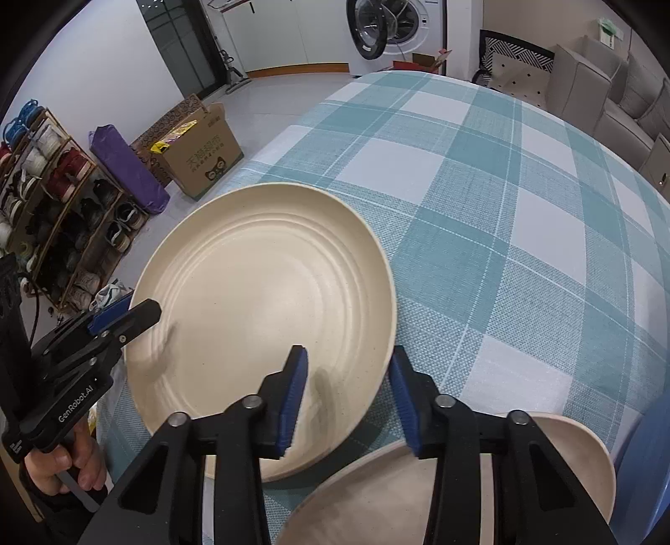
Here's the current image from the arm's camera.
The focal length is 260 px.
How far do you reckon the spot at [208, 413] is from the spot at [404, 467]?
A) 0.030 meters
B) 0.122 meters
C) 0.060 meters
B) 0.122 meters
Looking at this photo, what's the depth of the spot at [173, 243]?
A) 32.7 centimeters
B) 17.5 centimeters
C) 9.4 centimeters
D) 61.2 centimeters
B) 17.5 centimeters
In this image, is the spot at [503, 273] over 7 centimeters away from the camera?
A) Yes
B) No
A) Yes
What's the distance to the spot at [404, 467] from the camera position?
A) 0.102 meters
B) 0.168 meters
A) 0.102 meters
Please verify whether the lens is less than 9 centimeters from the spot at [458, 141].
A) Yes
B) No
B) No
